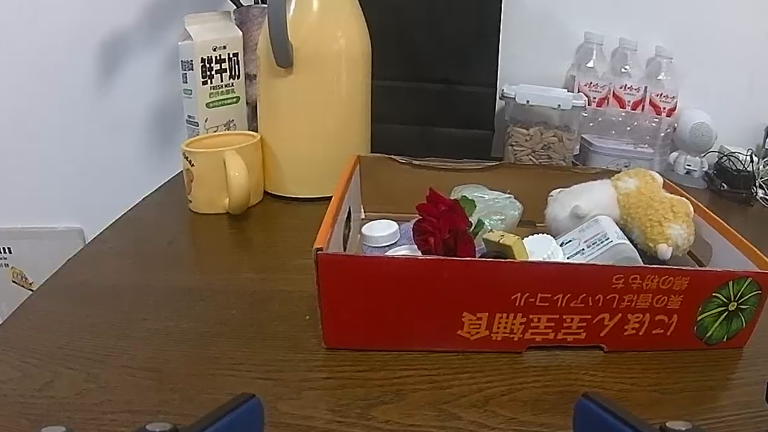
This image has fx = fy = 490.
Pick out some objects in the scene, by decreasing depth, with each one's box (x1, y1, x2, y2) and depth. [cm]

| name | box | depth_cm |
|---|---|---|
| clear water bottle | [635, 46, 679, 170] | 68.6 |
| clear water bottle | [601, 37, 646, 139] | 67.9 |
| white plastic bottle | [608, 37, 646, 113] | 67.7 |
| white plastic bottle | [565, 31, 610, 112] | 67.5 |
| white plastic bottle | [645, 46, 679, 118] | 67.5 |
| clear food container | [502, 85, 586, 166] | 62.6 |
| milk carton | [178, 10, 248, 138] | 53.2 |
| yellow mug | [182, 131, 264, 215] | 48.0 |
| plush toy | [545, 169, 695, 262] | 36.0 |
| red rose | [413, 188, 476, 258] | 30.8 |

